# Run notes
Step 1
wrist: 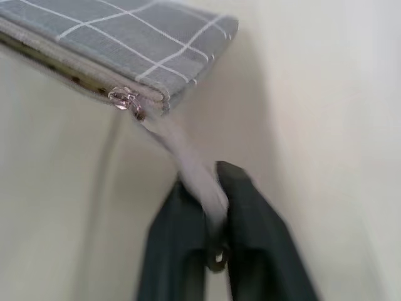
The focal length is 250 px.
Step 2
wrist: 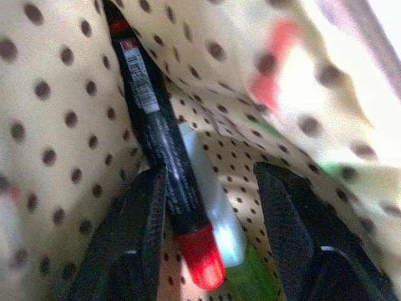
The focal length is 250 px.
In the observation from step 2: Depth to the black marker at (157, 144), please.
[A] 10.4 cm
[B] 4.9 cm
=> A
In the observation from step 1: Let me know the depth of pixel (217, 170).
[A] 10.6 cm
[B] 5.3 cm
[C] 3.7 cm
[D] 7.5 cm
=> D
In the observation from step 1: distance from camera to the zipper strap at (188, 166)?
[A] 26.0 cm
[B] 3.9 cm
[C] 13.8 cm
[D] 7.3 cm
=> D
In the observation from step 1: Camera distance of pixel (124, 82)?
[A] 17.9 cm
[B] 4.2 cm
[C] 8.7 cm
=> C
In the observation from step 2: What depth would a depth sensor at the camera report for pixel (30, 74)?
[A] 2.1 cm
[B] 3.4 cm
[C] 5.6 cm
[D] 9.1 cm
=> C
